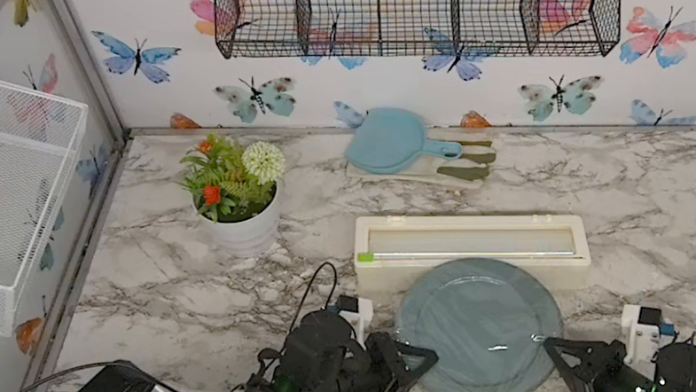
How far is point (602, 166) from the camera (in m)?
1.183
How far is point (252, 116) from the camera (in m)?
1.248
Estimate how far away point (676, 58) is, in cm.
115.6
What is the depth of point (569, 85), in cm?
120.2
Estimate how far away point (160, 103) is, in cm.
121.3
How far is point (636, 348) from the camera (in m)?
0.801
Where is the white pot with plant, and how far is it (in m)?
(234, 192), 0.949 m
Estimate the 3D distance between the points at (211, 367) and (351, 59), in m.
0.553
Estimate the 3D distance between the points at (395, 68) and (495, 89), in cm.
18.7
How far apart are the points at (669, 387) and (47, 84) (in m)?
0.987
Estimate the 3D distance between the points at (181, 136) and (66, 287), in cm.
33.8
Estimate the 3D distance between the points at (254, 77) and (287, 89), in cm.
6.2
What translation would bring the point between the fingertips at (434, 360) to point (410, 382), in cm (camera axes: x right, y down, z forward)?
-3.1, 0.9, -7.0
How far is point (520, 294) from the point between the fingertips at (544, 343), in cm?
8.2
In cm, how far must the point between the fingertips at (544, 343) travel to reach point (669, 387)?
20.2
